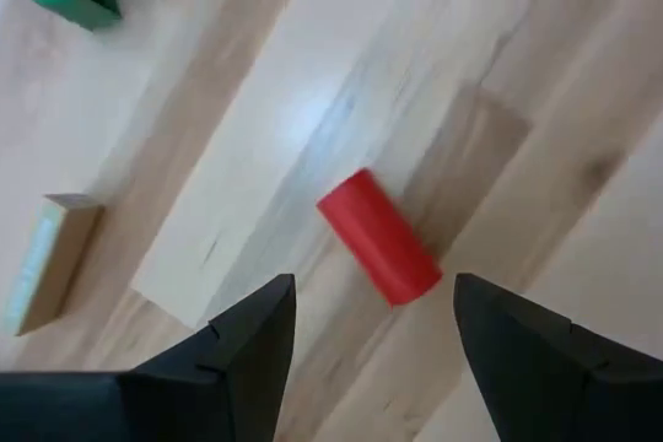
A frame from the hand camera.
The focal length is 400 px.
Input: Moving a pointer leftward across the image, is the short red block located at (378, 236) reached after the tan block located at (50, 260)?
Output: no
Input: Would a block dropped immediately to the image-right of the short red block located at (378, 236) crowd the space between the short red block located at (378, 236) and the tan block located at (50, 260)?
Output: no
